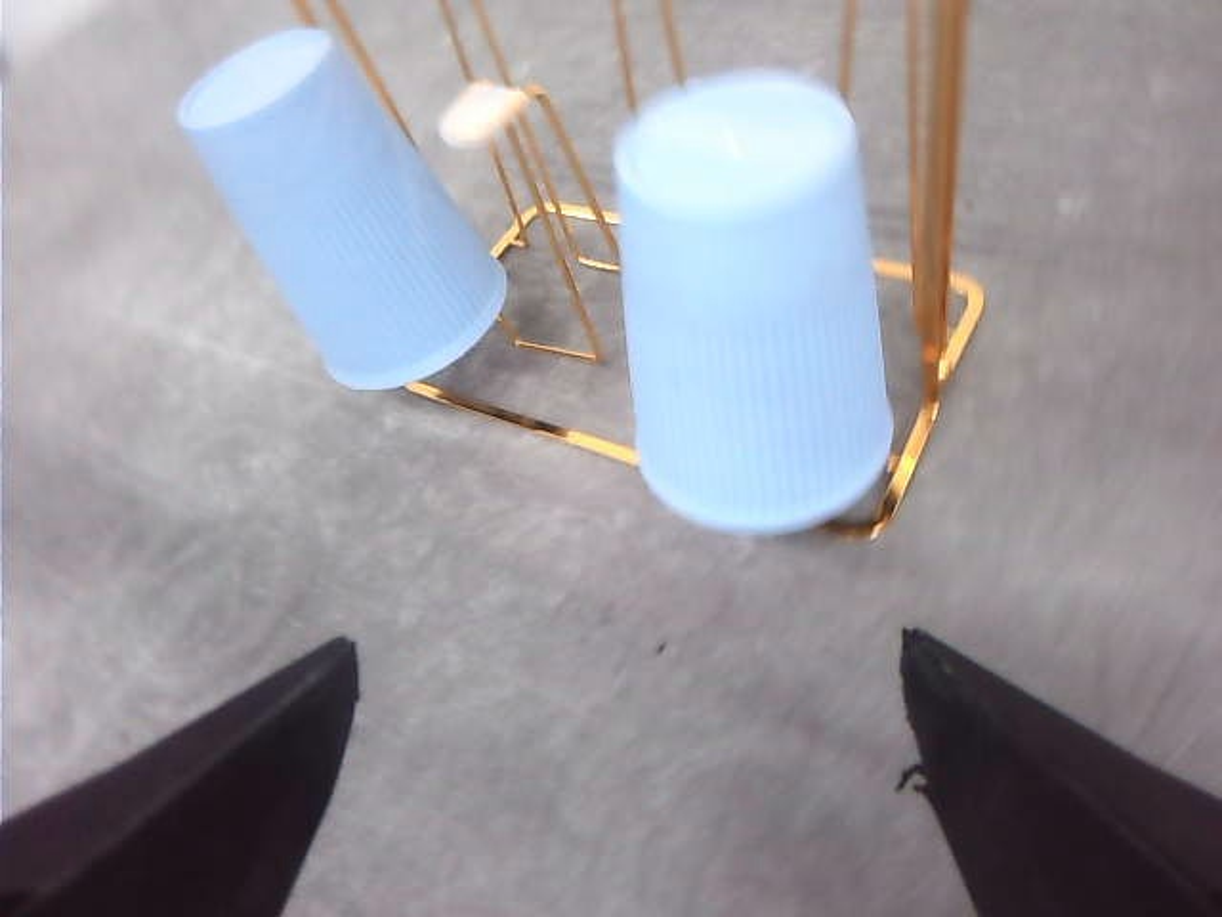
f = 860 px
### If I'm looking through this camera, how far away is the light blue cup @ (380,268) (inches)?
about 11.9 in

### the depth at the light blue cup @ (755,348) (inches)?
about 8.5 in

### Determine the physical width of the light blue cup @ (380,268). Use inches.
about 2.6 in

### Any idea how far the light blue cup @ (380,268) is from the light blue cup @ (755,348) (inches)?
about 6.0 in

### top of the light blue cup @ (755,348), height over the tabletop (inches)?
about 5.7 in

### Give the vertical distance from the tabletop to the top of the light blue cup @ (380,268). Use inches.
about 5.8 in

